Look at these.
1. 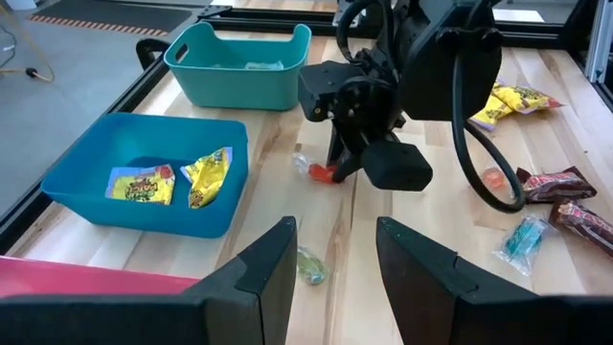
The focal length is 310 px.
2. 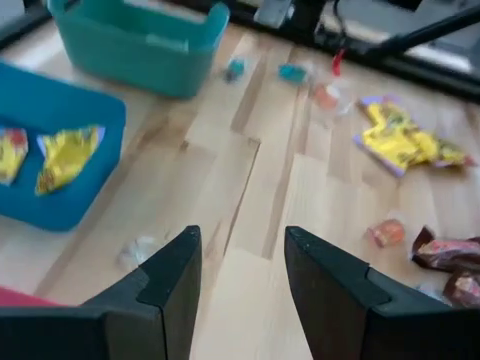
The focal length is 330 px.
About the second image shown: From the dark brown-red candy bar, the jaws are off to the left as seen in the photo.
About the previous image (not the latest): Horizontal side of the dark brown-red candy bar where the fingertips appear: left
